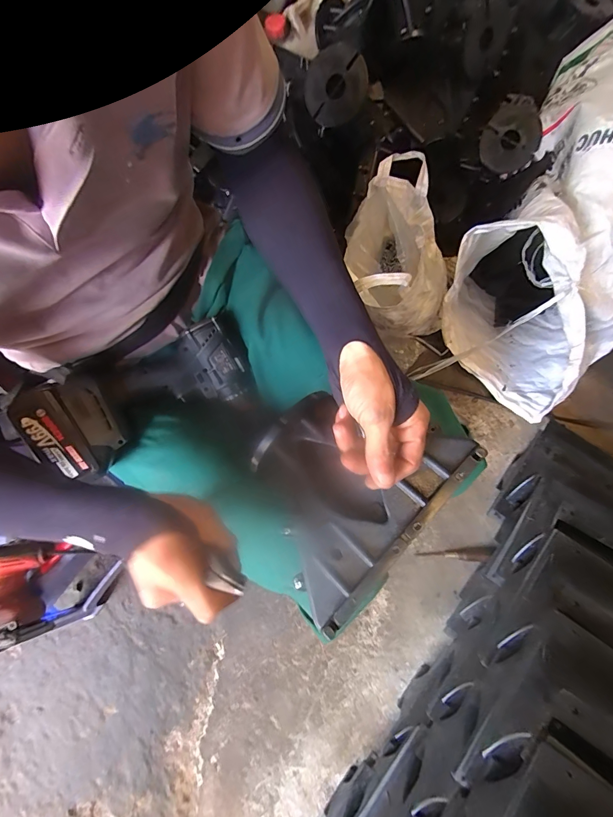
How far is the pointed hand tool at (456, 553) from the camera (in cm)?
75.7
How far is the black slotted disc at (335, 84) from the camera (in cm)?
66.3
